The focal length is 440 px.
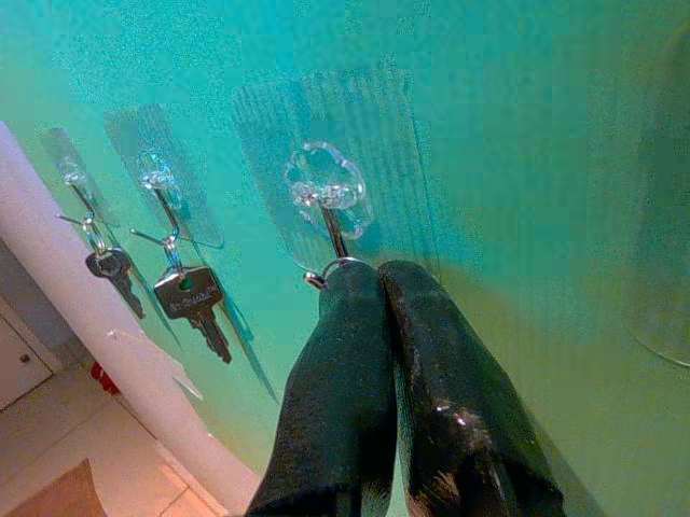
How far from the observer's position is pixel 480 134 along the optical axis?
7.8cm

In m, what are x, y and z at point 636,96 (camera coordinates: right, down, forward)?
(0.041, -0.022, 0.061)

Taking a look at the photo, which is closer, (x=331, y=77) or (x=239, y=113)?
(x=331, y=77)

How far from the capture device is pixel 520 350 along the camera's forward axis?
102 mm

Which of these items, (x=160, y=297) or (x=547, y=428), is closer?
(x=547, y=428)

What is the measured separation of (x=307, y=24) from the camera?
3.46 inches

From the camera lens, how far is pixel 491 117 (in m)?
0.07

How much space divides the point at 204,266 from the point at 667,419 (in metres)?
0.16

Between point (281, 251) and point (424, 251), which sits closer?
point (424, 251)

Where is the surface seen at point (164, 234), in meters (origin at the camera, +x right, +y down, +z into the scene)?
(-0.083, -0.008, 0.199)

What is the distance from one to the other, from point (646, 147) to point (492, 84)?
0.081ft

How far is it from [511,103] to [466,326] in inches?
1.60

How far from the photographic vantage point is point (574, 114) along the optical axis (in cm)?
6.7

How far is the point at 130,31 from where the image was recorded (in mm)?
127

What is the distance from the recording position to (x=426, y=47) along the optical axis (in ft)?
0.25

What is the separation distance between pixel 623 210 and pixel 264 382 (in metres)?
0.19

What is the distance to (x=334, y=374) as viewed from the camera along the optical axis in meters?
0.07

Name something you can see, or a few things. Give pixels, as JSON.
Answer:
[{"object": "small metal ring", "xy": [343, 260]}]
